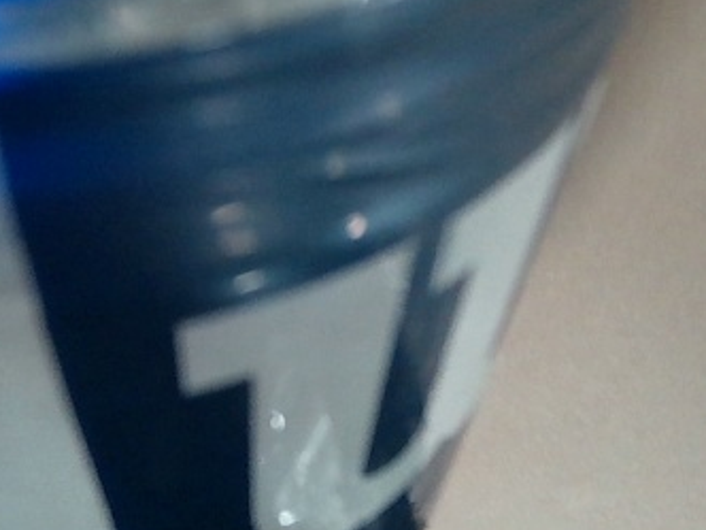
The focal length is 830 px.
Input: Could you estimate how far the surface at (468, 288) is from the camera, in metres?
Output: 0.162m.
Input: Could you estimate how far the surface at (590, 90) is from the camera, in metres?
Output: 0.131m.
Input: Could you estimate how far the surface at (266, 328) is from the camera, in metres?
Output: 0.142m.
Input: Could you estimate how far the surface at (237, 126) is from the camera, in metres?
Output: 0.123m.
